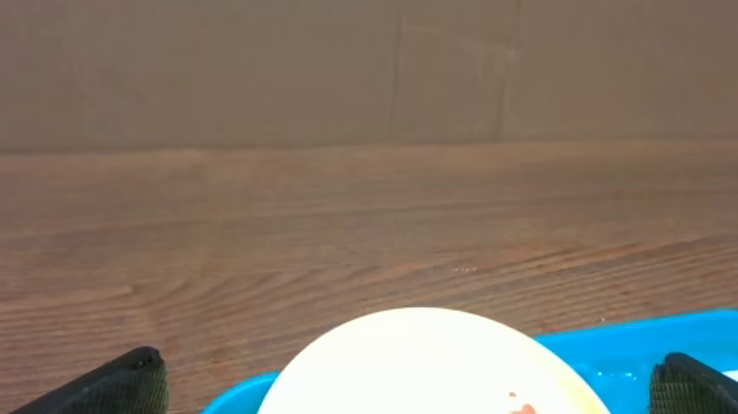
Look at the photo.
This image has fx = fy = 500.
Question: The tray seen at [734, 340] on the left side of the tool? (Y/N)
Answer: N

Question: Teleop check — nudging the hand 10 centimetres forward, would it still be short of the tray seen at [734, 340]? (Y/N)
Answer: Y

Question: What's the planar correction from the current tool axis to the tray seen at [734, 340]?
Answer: right by 23.5 centimetres and down by 17.9 centimetres

